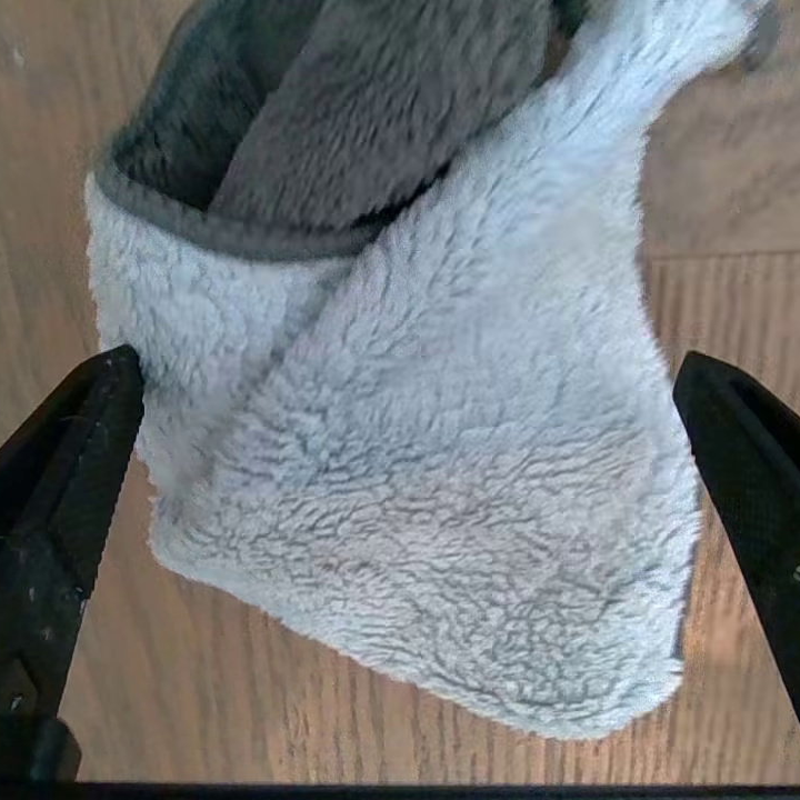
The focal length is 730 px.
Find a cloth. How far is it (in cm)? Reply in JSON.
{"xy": [411, 440], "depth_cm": 11.2}
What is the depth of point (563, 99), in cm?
9.9
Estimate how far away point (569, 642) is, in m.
0.133
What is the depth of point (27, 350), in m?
0.168
